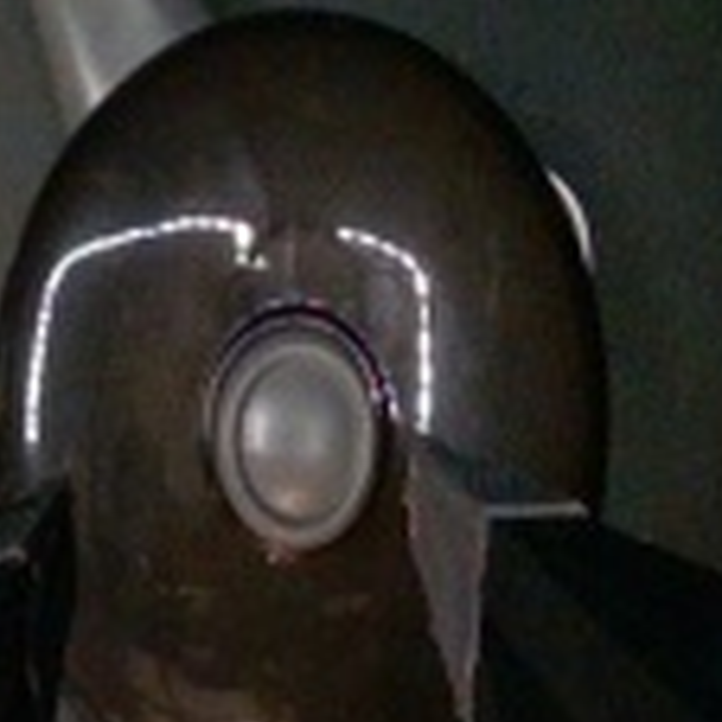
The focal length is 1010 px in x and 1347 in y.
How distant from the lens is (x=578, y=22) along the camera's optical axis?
22.8 centimetres

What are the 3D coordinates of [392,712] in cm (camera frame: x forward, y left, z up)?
(18.4, -0.5, -4.8)

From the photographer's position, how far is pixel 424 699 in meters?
0.185

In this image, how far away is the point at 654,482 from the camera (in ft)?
0.761

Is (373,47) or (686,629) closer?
(686,629)

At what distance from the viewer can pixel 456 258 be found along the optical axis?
187mm

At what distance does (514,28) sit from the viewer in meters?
0.227

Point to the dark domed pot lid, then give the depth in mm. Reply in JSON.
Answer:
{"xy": [303, 469], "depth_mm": 171}

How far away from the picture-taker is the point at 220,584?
0.585ft

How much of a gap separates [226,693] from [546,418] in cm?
7.0

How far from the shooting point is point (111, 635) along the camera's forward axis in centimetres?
18.0

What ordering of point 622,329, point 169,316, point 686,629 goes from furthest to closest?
point 622,329
point 169,316
point 686,629

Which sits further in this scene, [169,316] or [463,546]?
[169,316]

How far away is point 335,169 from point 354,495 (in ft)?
0.146

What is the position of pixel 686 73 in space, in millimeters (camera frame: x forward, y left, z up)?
(230, -69, 46)

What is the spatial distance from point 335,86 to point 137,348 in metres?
0.051

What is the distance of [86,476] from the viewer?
17.8cm

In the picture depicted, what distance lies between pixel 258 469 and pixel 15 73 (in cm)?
9.9
